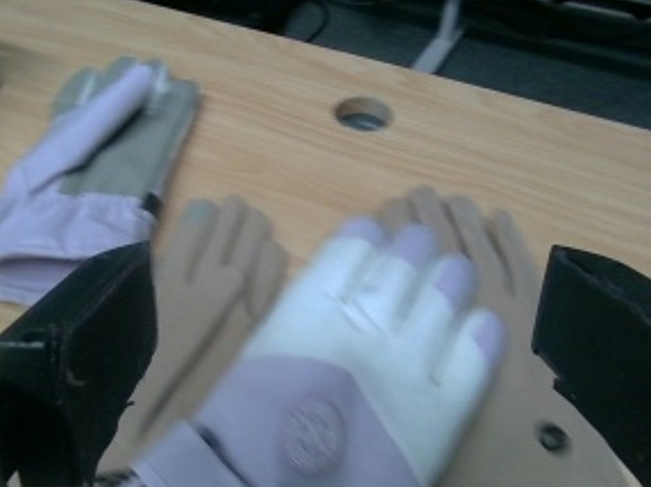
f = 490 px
Prompt: I want to know how far pixel (66,32) is from the camera. Use a full sentence.
Response: The range from the camera to pixel (66,32) is 487 mm.

Prompt: From the camera, how far is pixel (488,30)? Use a full sentence.
Response: Pixel (488,30) is at a depth of 1749 mm.

Prompt: Range to pixel (110,134)? Use a full sentence.
Response: Pixel (110,134) sits 337 mm from the camera.

Prompt: Tell me if pixel (627,50) is beyond 940 mm from the camera. Return a boolean.
Response: True

Prompt: Of pixel (200,454) and pixel (273,286), which is a longer way from the camera? Use a full sentence.
Response: Comparing how far pixel (200,454) and pixel (273,286) are from the camera, the farther is pixel (273,286).

Prompt: How far is pixel (377,336) from where the picture was taken? Use a full sentence.
Response: Pixel (377,336) is at a depth of 233 mm.

Prompt: Using depth, how far is pixel (200,454) from pixel (110,134)? Use a full sentence.
Response: Measured in 3D, the distance from pixel (200,454) to pixel (110,134) is 242 mm.

